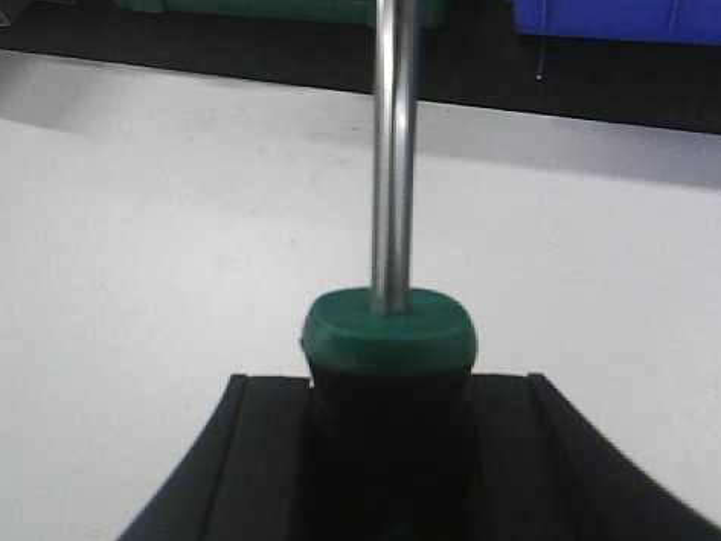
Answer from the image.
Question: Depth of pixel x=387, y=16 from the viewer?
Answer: ~11.6 centimeters.

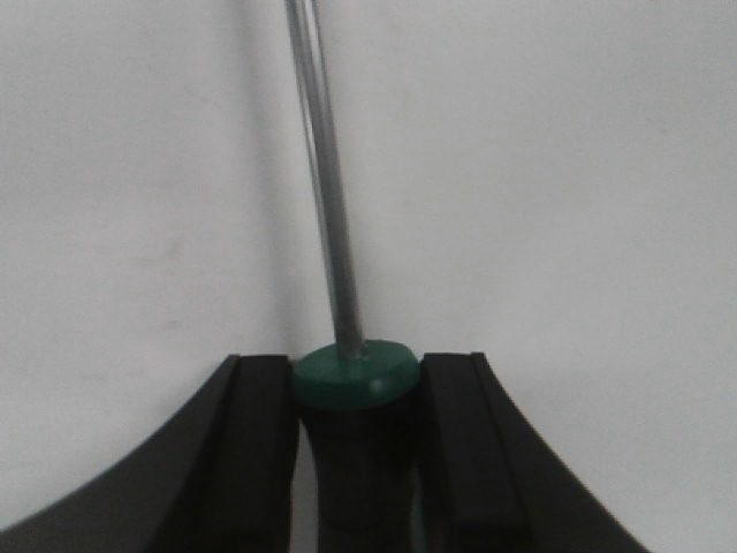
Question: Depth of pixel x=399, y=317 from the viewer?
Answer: ~13.3 centimeters.

